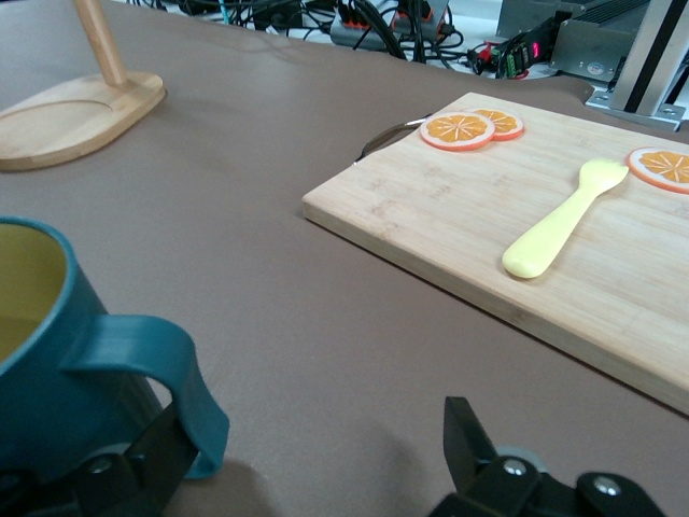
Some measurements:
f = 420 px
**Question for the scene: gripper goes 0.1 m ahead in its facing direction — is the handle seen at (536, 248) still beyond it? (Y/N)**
N

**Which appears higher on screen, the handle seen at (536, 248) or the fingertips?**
the handle seen at (536, 248)

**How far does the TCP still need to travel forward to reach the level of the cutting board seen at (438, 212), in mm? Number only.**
107

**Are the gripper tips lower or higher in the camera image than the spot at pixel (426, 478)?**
higher

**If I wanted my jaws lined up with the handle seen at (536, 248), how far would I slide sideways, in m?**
0.113 right

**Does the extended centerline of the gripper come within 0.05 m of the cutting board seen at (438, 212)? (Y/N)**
N

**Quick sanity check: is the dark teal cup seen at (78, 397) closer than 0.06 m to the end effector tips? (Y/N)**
N

